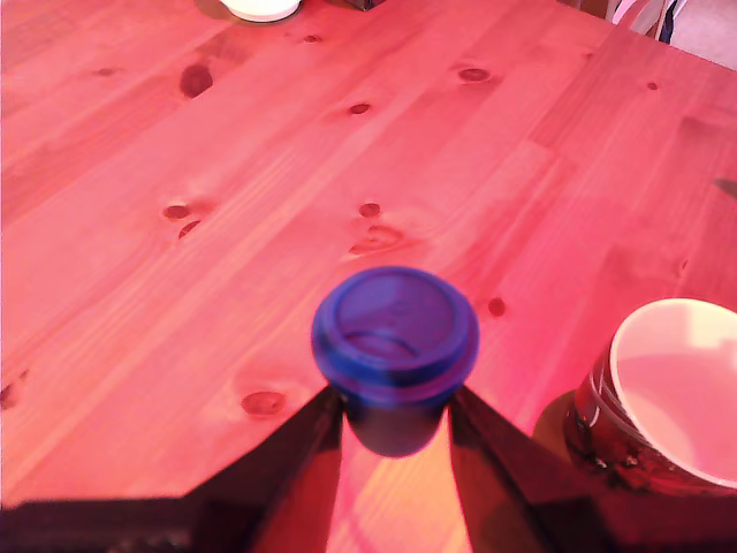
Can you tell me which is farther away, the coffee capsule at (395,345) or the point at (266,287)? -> The point at (266,287).
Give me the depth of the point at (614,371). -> Roughly 212 mm.
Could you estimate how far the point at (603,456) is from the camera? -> Roughly 231 mm.
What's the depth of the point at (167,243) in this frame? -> Roughly 331 mm.
